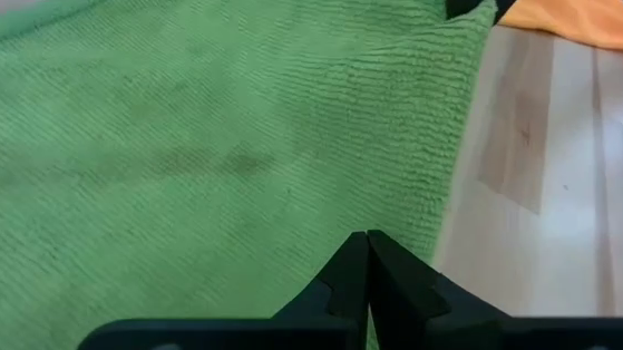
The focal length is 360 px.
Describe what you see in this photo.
A green ribbed towel is spread over a light wooden surface and fills most of the view. Part of an orange cloth shows in the top right corner, next to something black. The black fingers of a gripper reach in from the bottom edge.

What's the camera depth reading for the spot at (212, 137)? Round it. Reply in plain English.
Along the camera's viewing axis, the spot at (212, 137) is 6 in out.

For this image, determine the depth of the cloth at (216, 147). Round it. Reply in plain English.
Seen from the camera, the cloth at (216, 147) lies at a depth of 6 in.

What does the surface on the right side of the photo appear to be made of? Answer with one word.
Wood

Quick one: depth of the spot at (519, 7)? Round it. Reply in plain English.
The spot at (519, 7) appears at a camera distance of 12 in.

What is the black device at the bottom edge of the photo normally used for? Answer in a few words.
Gripping and picking up objects

